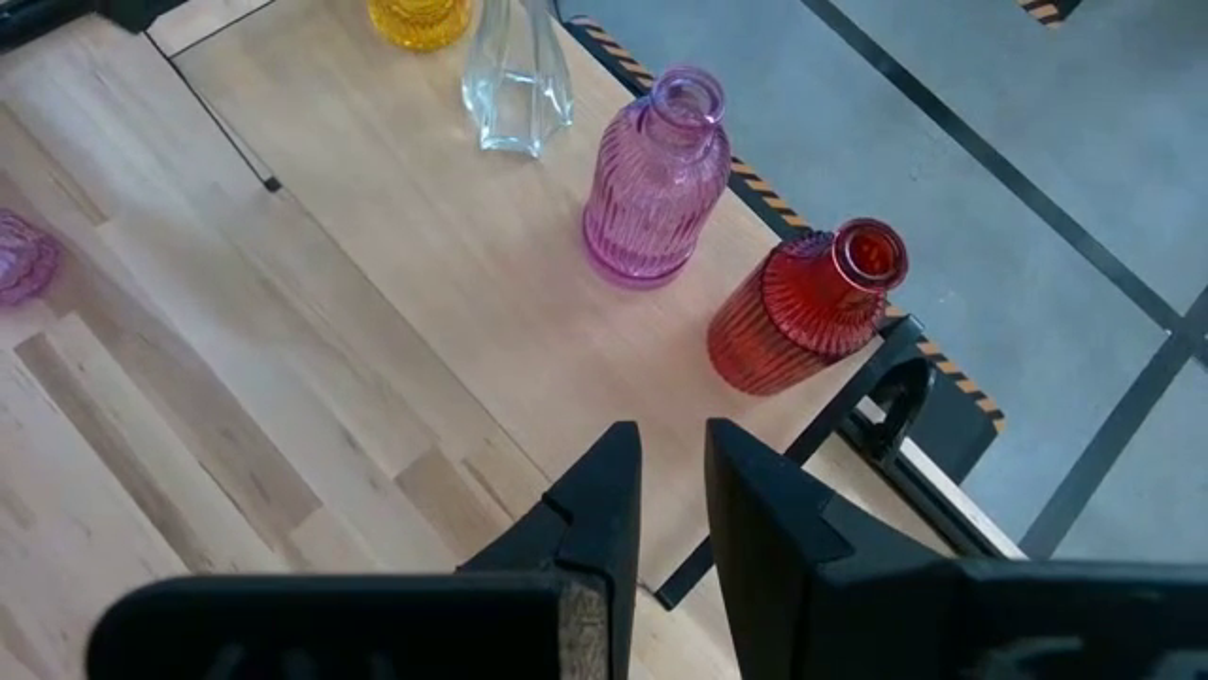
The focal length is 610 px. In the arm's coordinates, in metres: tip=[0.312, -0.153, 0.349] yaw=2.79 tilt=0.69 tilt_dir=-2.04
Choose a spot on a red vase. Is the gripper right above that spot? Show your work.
Red vase: pixel (803, 310)
Spot straight below the gripper: (581, 520)
Offset right in the image: about 0.078 m
Offset up in the image: about 0.074 m
Image right, in the arm's axes = (cos(yaw), sin(yaw)) = (cos(2.79), sin(2.79)) = (-0.939, 0.344)
Image up, in the arm's axes = (-sin(yaw), cos(yaw)) = (-0.344, -0.939)
Move = offset right * image right + offset up * image up = 0.078 * (-0.939, 0.344) + 0.074 * (-0.344, -0.939) = (-0.099, -0.043) m
Goal = tip + move = (0.312, -0.153) + (-0.099, -0.043) = (0.213, -0.196) m
Distance to move = sqrt((-0.099)^2 + (-0.043)^2) = 0.108 m
Lined up (within 0.02 m)? 0.108 >= 0.02, so no
